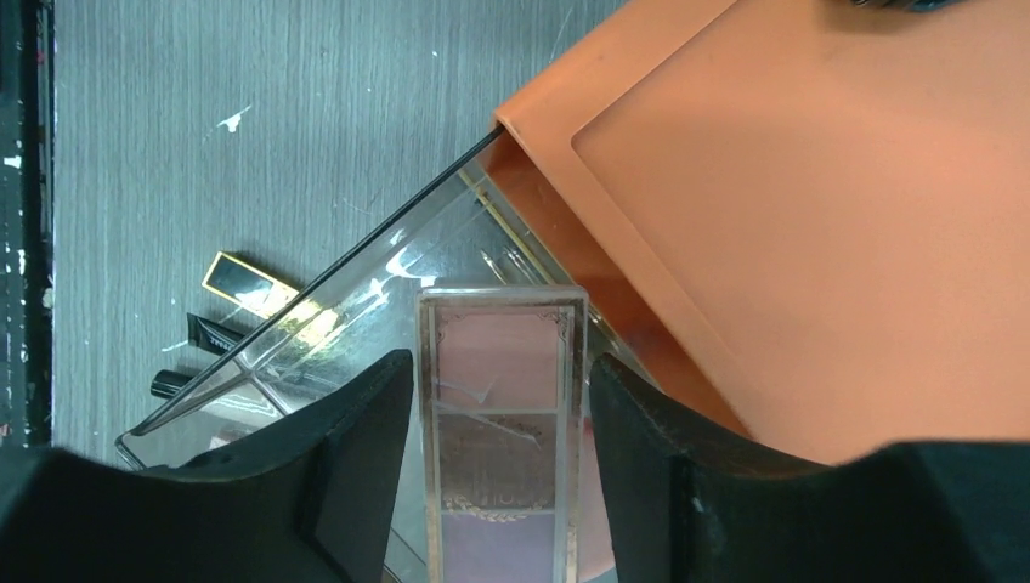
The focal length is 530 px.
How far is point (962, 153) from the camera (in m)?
0.123
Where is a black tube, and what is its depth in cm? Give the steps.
Pixel: (209, 334)
Opposite edges: (188, 327), (233, 346)
Apparent size = √((233 − 188)² + (346 − 327)²) = 49 px
Actual size ≈ 2.8 cm
Depth = focal length × actual size / apparent size = 530 × 2.8 / 49 = 30.3 cm
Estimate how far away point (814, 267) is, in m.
0.121
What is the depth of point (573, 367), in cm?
15.9
